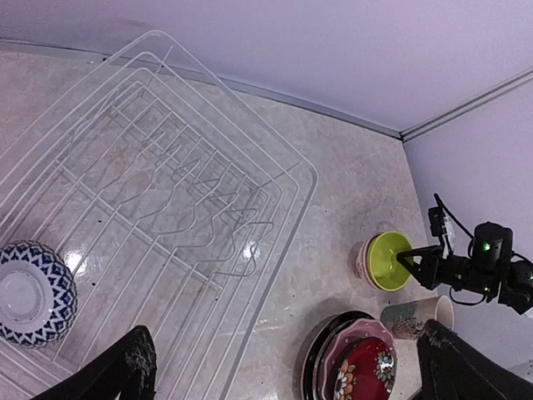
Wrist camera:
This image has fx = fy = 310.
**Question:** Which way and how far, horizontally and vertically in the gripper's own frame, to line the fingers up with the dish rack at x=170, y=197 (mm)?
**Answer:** The alignment correction needed for the dish rack at x=170, y=197 in the gripper frame is 152 millimetres to the left and 102 millimetres down.

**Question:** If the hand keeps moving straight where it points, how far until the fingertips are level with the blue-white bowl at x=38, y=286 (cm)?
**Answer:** Roughly 9 centimetres ahead of the tips.

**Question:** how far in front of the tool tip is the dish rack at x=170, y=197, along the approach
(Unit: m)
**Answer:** That'd be 0.30 metres.

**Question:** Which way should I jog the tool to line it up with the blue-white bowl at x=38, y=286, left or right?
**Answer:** I'd say left.

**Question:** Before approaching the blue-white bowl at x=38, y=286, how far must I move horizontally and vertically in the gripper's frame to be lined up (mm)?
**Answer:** Aligning the claw with the blue-white bowl at x=38, y=286 in gripper coordinates takes 225 millimetres to the left and 87 millimetres down.

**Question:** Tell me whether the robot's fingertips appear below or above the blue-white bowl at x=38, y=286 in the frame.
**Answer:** The robot's fingertips appear below the blue-white bowl at x=38, y=286 in the frame.

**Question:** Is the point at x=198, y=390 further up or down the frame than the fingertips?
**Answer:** In the frame, the point at x=198, y=390 appears further down.

